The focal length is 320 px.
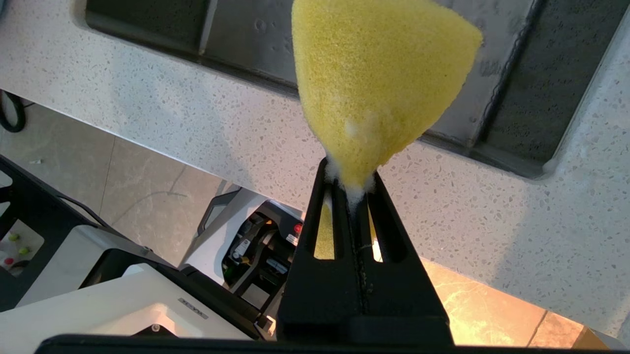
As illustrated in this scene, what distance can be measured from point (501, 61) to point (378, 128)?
46.8 cm

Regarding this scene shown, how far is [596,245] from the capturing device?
0.859 ft

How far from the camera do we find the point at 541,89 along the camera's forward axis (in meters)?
0.34

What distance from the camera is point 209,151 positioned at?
335 millimetres

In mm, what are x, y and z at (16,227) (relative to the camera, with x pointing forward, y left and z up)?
(420, 401, -71)

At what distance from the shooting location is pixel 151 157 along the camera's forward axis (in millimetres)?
1443

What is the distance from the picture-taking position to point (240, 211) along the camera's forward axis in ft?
3.47

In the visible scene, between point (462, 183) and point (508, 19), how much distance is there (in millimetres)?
327

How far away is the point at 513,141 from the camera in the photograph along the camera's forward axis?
365 millimetres

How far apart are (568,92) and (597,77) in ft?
0.11

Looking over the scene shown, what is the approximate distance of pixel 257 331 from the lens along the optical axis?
0.42 metres

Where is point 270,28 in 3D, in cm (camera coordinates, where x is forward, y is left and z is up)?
(52.9, 7.5, 24.8)

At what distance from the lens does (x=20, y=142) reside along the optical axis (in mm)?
1603

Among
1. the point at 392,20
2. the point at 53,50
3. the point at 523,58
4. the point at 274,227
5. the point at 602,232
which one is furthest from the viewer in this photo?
the point at 274,227

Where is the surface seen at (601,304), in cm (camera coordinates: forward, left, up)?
(26.6, -24.8, -11.1)

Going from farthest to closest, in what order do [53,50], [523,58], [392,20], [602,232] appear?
[523,58] > [53,50] > [602,232] > [392,20]

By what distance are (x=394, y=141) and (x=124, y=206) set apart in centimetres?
168.2

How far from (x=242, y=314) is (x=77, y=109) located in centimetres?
34.1

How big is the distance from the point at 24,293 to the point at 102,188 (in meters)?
1.30

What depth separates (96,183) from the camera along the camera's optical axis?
4.977 ft

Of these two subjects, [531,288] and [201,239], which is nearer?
[531,288]

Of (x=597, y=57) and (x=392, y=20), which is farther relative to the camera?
(x=597, y=57)
